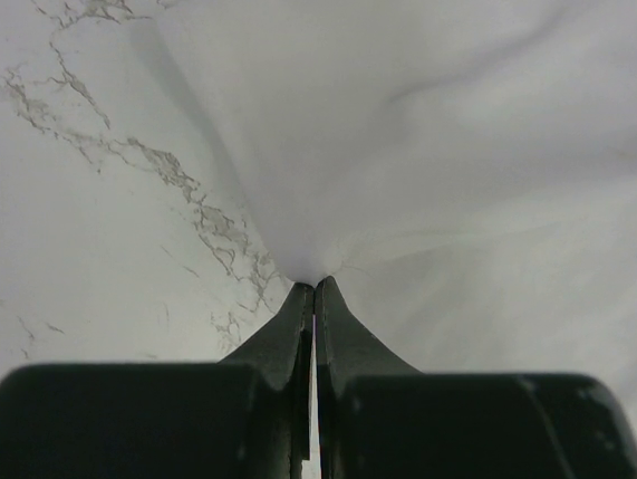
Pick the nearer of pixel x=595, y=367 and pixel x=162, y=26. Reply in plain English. Going with pixel x=162, y=26.
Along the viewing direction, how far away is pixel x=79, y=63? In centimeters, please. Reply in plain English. That's 17.3 cm.
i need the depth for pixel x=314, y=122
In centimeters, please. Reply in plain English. 18.1 cm, roughly.
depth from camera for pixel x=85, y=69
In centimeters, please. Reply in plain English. I'd estimate 17.3 cm.
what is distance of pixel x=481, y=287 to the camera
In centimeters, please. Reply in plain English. Close to 20.1 cm.
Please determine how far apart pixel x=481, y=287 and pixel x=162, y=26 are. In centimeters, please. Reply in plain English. About 17.5 cm, straight-line.
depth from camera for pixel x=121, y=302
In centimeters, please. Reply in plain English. Maybe 20.3 cm.
